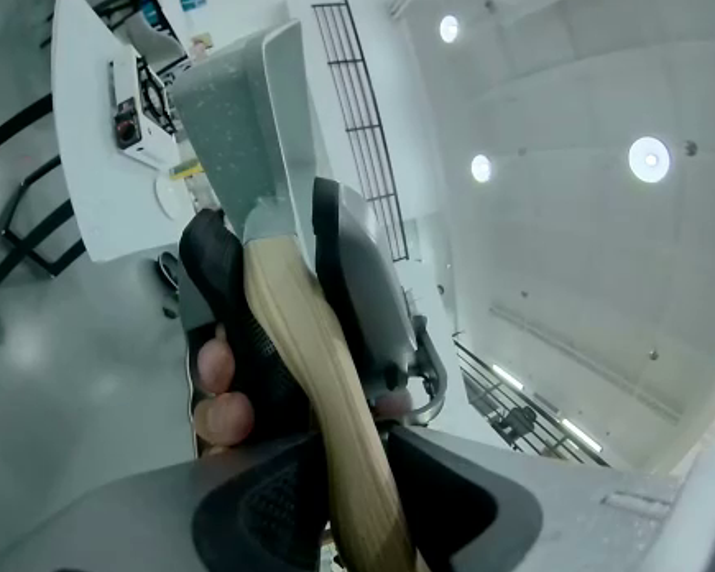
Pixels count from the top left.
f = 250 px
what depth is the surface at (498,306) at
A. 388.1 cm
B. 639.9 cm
B
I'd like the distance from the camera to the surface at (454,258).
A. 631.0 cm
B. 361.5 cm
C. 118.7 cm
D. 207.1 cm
A
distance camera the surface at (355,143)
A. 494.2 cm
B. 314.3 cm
A
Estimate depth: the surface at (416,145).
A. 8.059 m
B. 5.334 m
B
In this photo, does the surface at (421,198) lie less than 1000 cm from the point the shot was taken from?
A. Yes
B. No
A
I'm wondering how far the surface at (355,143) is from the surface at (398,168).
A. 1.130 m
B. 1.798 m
A
